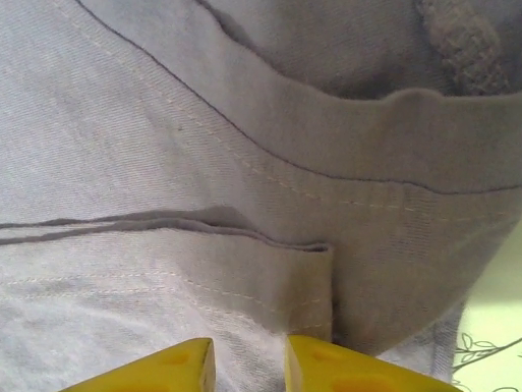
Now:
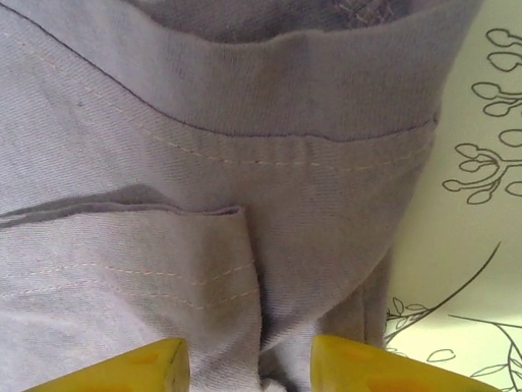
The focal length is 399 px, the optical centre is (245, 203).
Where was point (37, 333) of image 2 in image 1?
[109, 330]
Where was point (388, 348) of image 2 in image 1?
[452, 380]
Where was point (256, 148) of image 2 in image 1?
[355, 186]
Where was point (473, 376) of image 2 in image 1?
out of view
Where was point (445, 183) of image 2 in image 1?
out of view
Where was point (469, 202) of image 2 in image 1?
out of view
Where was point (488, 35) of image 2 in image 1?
out of view
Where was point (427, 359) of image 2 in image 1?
out of view
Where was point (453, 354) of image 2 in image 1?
out of view
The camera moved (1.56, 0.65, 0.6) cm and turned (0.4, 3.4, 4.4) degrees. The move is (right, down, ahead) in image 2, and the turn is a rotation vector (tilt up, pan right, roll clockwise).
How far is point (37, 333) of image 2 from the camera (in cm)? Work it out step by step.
In image 1: (109, 330)
Lens distortion: small
Corrected for the turn = (109, 330) rotated by (-0.4, -3.4, -4.4) degrees = (92, 347)
Shift in x = 92 - 37 = 55 px
Pixels from centre = 92 - 245 = -153 px
Depth = (focal length * move right - pixels from centre * move ahead) / shift = (399 * 1.56 - (-153) * 0.6) / 55 = (622.44 - (-91.8)) / 55 = 714.24 / 55 = 13.0 cm
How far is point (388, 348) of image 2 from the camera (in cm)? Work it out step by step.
In image 1: (452, 380)
Lens distortion: small
Corrected for the turn = (452, 380) rotated by (-0.4, -3.4, -4.4) degrees = (436, 363)
Shift in x = 436 - 388 = 48 px
Pixels from centre = 436 - 245 = 191 px
Depth = (focal length * move right - pixels from centre * move ahead) / shift = (399 * 1.56 - 191 * 0.6) / 48 = (622.44 - 114.6) / 48 = 507.84 / 48 = 10.6 cm
